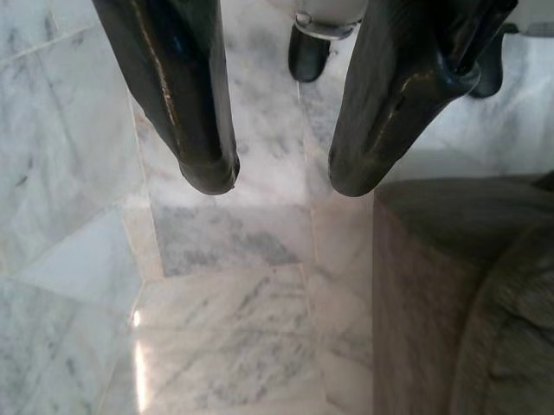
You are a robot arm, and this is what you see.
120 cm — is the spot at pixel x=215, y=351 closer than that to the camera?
Yes
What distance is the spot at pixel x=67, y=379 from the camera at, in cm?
Around 75.8 cm
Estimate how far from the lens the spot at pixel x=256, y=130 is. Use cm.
Around 65.5 cm
